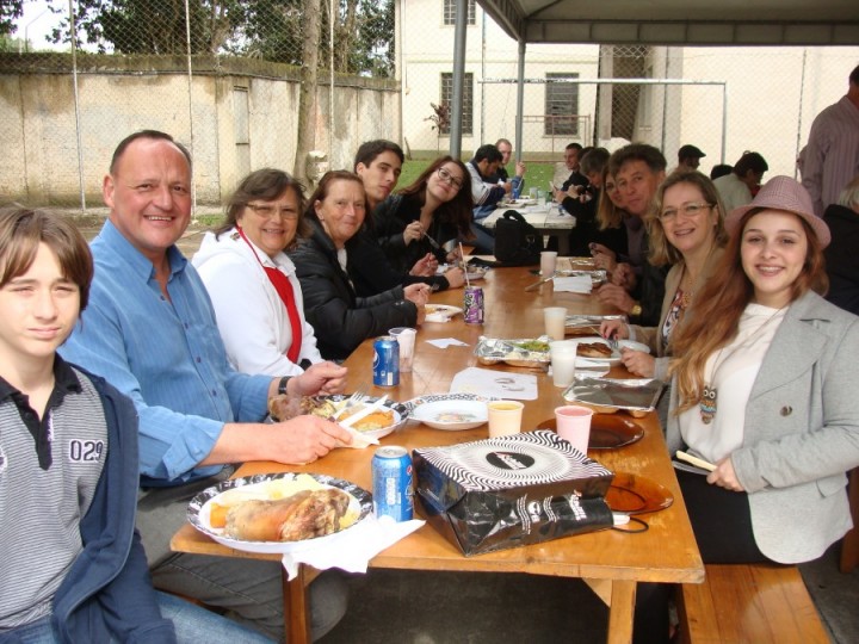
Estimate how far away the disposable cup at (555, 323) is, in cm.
319.3
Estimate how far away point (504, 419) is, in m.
2.031
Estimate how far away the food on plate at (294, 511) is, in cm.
158.5
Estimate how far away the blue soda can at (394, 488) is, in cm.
163.8
